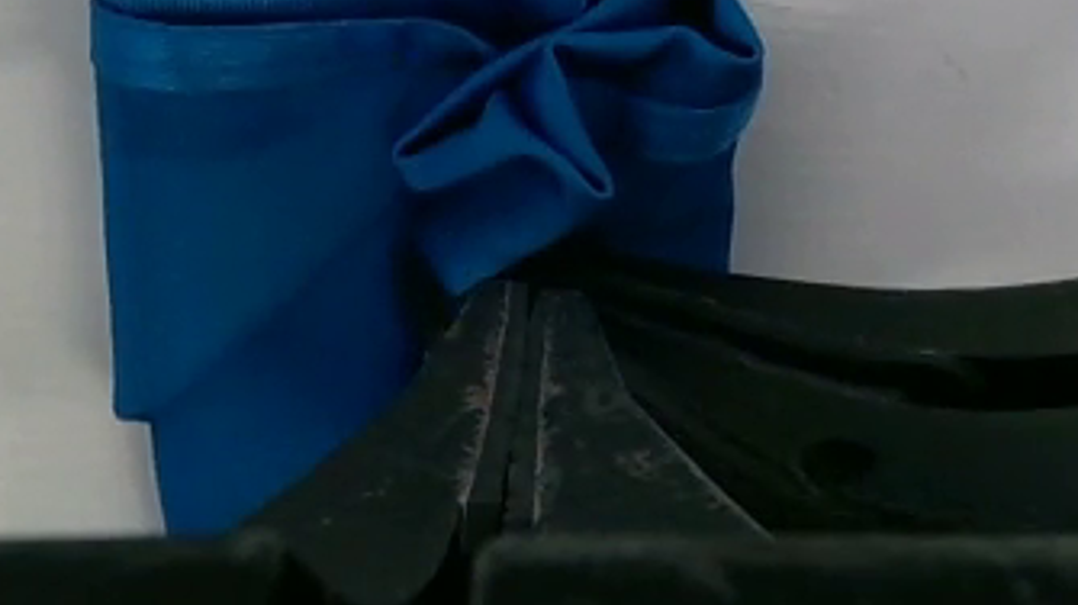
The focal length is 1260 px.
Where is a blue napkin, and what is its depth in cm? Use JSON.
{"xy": [355, 120], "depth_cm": 17.3}
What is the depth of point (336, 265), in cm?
18.2
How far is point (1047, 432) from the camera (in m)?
0.125
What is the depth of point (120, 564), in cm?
3.4
